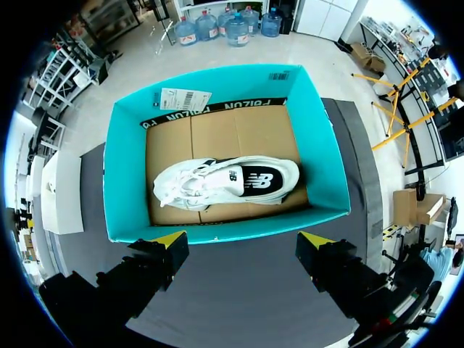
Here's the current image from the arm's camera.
Which way along the image's horizontal axis does the teal shoebox near (255, 85) need to go to meet the paper tag near (175, 99)? Reply with left or right.
left

Is the white sneaker near (192, 184) narrow enough for a parallel gripper with a 4.2 cm stroke?
No

Could you work out how the white sneaker near (192, 184) must move to reach the teal shoebox near (255, 85), in terms of the camera's left/right, up/down and forward/back? (Unit: cm) Use signs: + is left and down and forward.
-11.5, -20.8, +2.2

